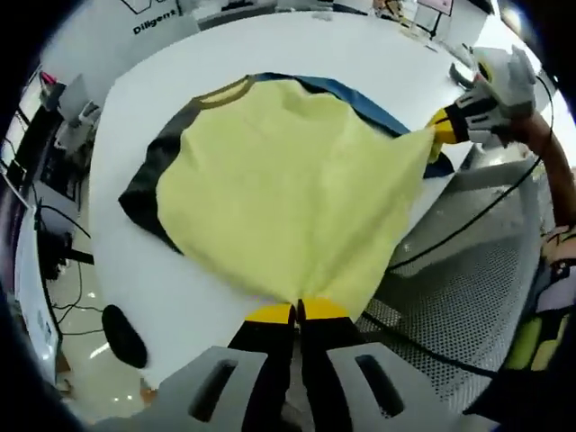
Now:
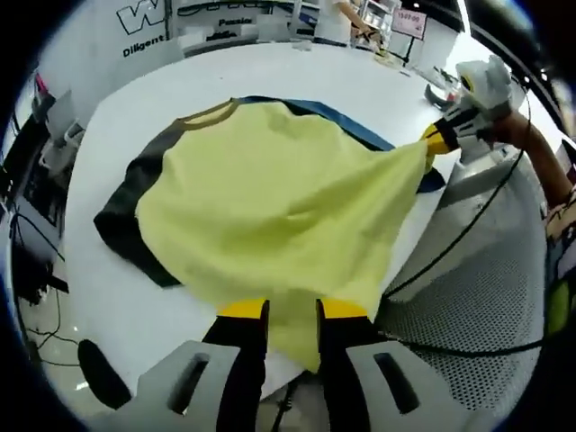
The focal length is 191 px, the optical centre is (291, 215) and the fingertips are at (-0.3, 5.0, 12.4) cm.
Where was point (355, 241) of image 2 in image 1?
[358, 227]
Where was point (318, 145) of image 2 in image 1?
[329, 126]
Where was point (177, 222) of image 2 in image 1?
[194, 201]
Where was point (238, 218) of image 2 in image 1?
[248, 199]
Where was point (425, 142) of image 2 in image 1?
[431, 129]
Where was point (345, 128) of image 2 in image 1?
[357, 109]
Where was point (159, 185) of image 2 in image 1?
[177, 165]
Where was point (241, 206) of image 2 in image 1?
[253, 187]
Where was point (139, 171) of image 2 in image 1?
[159, 152]
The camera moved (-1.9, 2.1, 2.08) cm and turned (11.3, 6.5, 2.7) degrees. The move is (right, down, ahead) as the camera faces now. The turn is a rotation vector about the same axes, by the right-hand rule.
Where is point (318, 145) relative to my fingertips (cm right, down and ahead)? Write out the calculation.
Same point in image 1: (329, 126)
Lens distortion: too large to triangulate
Estimated depth ≈ 27.6 cm
Right of the camera ≈ 4.0 cm
Down from the camera ≈ -10.7 cm
Offset = (right, down, depth) − fingertips = (4.0, -10.7, 27.6) − (-0.3, 5.0, 12.4) = (4.3, -15.7, 15.2) cm
Would closing now pinch that exact spot? no
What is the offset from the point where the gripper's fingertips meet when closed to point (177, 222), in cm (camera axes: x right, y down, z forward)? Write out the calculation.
Same point in image 1: (194, 201)
Lens distortion: too large to triangulate
Estimated depth ≈ 17.1 cm
Right of the camera ≈ -11.7 cm
Down from the camera ≈ 0.7 cm
Offset = (right, down, depth) − fingertips = (-11.7, 0.7, 17.1) − (-0.3, 5.0, 12.4) = (-11.4, -4.3, 4.7) cm
Would closing now pinch that exact spot? no
